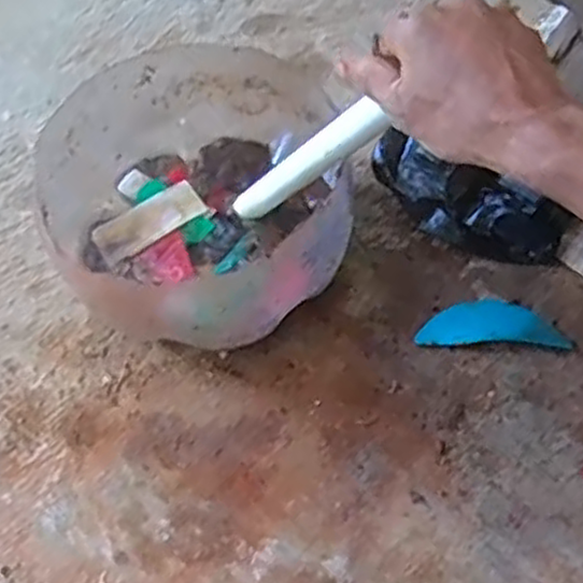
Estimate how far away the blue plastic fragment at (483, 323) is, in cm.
64.7
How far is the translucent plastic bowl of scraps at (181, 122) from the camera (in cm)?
65.4
